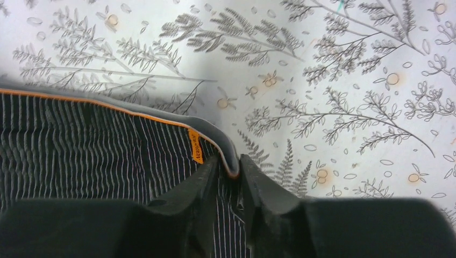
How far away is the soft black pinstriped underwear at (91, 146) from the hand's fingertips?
0.133 meters
